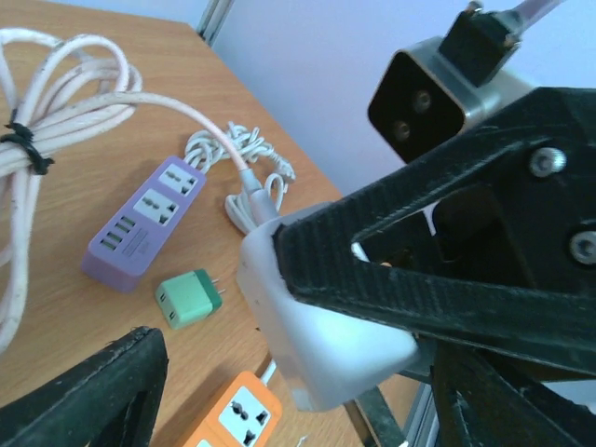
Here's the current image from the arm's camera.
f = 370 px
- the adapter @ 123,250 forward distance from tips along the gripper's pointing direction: 18.5 centimetres
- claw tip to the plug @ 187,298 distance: 23.9 centimetres
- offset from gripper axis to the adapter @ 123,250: Left 14.5 centimetres / down 8.1 centimetres
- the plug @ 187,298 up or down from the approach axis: Down
